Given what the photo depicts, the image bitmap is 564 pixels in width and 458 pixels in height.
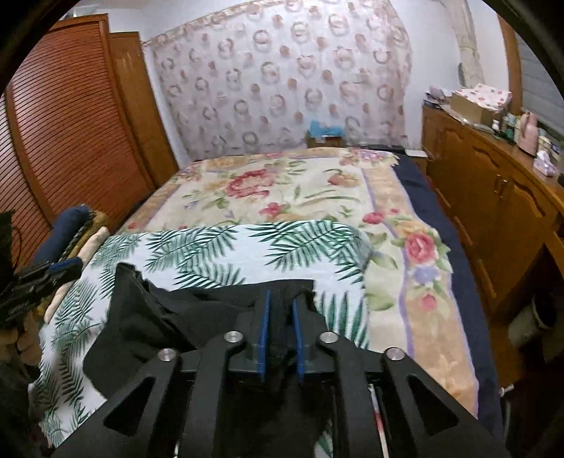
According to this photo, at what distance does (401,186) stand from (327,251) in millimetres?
766

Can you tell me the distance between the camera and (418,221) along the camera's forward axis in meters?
0.647

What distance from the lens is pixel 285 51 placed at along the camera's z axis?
4.174ft

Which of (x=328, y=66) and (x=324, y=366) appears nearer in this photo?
(x=324, y=366)

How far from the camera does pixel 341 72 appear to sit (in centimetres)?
131.0

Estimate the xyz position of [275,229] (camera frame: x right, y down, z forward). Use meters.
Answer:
(-0.007, -0.015, 0.299)

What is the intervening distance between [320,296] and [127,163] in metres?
1.325

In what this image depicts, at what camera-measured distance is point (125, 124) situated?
3.033 ft

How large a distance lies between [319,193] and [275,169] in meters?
0.347

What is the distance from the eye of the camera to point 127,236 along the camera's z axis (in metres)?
0.380

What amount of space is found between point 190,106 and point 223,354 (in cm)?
222.9

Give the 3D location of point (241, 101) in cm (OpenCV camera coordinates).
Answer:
(-33.8, -121.1, 162.2)

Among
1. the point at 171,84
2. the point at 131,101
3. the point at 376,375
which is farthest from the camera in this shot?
the point at 171,84

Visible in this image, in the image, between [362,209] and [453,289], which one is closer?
[453,289]

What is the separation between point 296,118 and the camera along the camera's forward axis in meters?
1.671

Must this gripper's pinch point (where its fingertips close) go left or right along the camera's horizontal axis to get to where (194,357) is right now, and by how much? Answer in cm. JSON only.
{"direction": "left", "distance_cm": 3.2}

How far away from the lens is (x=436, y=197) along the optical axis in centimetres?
73.7

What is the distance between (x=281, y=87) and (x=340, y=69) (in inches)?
20.26

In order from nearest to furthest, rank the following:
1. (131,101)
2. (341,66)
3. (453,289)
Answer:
(453,289), (131,101), (341,66)

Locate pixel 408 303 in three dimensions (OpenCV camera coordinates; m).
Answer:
(0.308, 0.151, 0.454)

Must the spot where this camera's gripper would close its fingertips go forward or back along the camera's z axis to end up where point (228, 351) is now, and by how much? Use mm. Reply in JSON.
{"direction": "back", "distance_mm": 63}

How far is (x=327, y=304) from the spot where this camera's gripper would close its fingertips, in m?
0.091

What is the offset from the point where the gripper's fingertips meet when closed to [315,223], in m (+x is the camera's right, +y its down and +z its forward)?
(0.046, -0.060, 0.164)

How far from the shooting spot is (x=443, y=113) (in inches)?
40.75

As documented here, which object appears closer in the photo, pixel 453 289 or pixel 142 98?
pixel 453 289

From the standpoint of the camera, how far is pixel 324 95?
1.486 m

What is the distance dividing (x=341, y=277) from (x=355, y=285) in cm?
1.8
